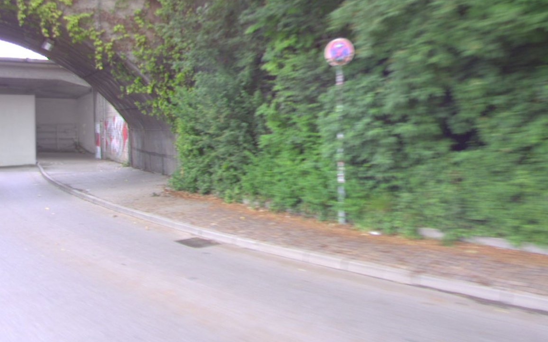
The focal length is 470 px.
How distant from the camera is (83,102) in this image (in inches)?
1459

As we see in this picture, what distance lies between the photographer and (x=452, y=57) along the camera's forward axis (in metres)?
5.64

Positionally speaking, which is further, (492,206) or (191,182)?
(191,182)

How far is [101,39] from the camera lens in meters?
14.2

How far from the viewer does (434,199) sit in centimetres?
632

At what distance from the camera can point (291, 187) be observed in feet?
29.2

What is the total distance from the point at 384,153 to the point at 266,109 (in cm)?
360

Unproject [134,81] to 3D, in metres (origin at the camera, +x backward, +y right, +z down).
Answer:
(-15.81, -4.43, -2.82)

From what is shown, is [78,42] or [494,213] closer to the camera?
[494,213]

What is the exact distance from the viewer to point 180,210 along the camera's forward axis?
1066 centimetres

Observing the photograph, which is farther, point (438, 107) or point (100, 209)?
point (100, 209)

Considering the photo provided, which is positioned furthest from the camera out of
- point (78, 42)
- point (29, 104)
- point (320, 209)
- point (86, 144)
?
point (29, 104)

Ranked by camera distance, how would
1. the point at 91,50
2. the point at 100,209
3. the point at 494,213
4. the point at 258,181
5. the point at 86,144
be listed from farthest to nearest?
the point at 86,144 → the point at 91,50 → the point at 100,209 → the point at 258,181 → the point at 494,213

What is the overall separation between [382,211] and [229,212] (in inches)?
149

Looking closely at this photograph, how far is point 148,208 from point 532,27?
28.8ft

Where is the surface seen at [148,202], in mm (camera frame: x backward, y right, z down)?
(-12071, -2997, 731)

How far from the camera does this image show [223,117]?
35.5 ft

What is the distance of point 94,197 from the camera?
13830mm

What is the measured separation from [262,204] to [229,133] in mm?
1923

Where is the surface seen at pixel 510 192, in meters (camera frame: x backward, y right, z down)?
(-5.46, 2.86, 0.26)

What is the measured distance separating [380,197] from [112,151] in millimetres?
23953

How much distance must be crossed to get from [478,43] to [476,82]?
2.15 feet

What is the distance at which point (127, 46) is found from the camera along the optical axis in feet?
47.8
